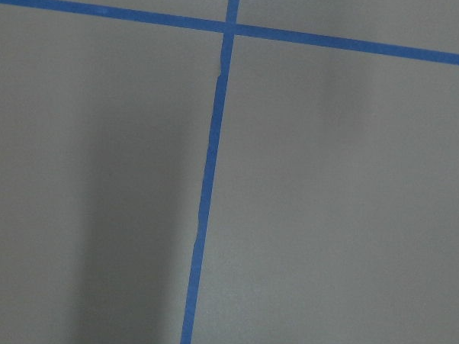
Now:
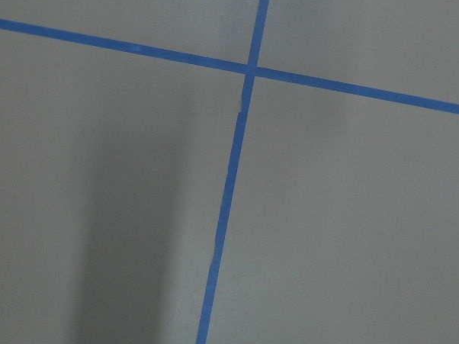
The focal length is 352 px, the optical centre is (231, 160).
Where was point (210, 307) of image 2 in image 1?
[196, 288]
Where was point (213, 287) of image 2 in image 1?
[199, 266]
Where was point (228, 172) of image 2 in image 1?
[209, 143]
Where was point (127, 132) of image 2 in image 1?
[98, 103]
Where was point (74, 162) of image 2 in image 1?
[44, 138]
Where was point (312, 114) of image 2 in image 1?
[300, 74]
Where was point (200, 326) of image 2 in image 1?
[187, 308]
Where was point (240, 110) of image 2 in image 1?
[219, 73]
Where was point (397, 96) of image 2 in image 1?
[396, 49]
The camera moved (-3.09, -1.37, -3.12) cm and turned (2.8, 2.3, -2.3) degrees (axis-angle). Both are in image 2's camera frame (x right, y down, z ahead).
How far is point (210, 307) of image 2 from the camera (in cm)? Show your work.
In image 1: (196, 288)
Lens distortion: small
Corrected for the turn = (196, 288) rotated by (-2.8, -2.3, 2.3) degrees = (175, 307)
Parallax in x = 175 - 210 = -35 px
Pixels from centre = 175 - 231 = -56 px
Depth = (focal length · move right - pixels from centre · move ahead) / parallax = (352 · (-3.09) - (-56) · (-3.12)) / (-35) = (-1087.68 - 174.72) / (-35) = -1262.4 / (-35) = 36.1 cm
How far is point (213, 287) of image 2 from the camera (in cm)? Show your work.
In image 1: (199, 266)
Lens distortion: small
Corrected for the turn = (199, 266) rotated by (-2.8, -2.3, 2.3) degrees = (179, 284)
Parallax in x = 179 - 213 = -34 px
Pixels from centre = 179 - 231 = -52 px
Depth = (focal length · move right - pixels from centre · move ahead) / parallax = (352 · (-3.09) - (-52) · (-3.12)) / (-34) = (-1087.68 - 162.24) / (-34) = -1249.92 / (-34) = 36.8 cm
